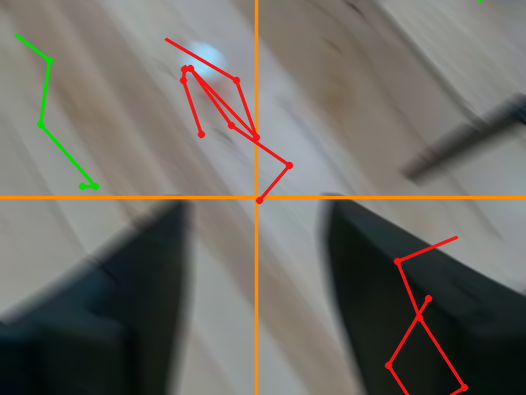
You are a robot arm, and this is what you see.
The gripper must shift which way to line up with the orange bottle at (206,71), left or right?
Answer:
Left
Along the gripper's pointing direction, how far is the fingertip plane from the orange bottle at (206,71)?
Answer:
10.4 inches
